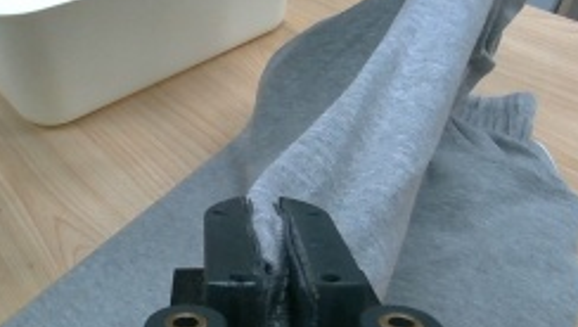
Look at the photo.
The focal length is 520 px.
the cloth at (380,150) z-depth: 17.1 centimetres
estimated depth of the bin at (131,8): 35.2 centimetres
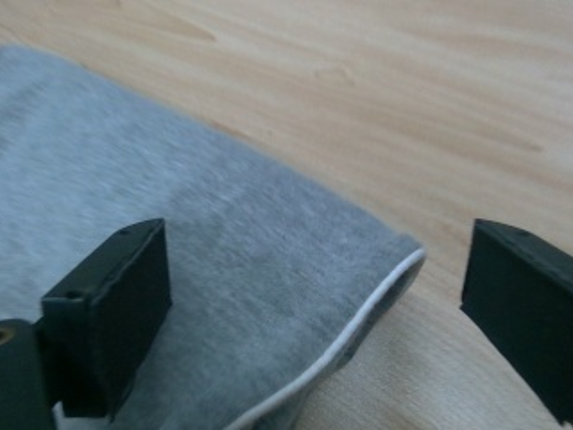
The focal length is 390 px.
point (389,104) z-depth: 19.2 centimetres
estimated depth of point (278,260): 11.1 centimetres
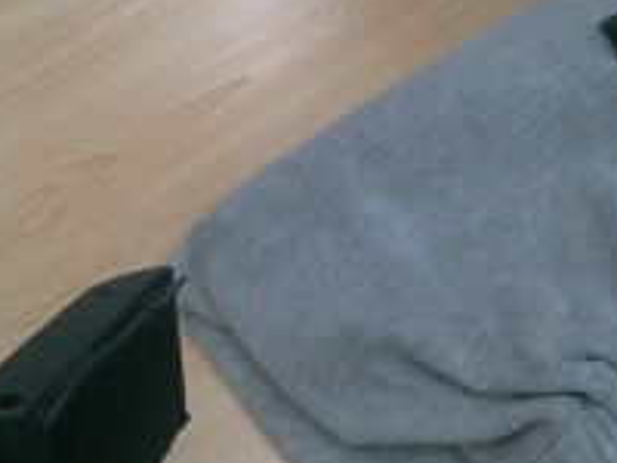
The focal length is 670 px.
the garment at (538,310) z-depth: 20.7 centimetres
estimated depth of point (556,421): 18.4 centimetres
